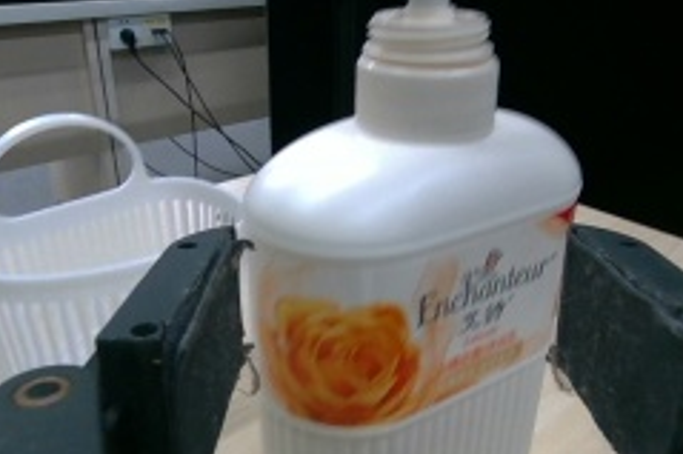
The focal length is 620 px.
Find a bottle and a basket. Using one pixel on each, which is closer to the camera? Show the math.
Bottle: pixel (407, 218), depth ≈ 13.6 cm
Basket: pixel (32, 295), depth ≈ 26.4 cm
Compare the depths: 13.6 < 26.4
Answer: bottle
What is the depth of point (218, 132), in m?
1.937
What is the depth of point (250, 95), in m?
1.961
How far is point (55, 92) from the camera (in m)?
1.607
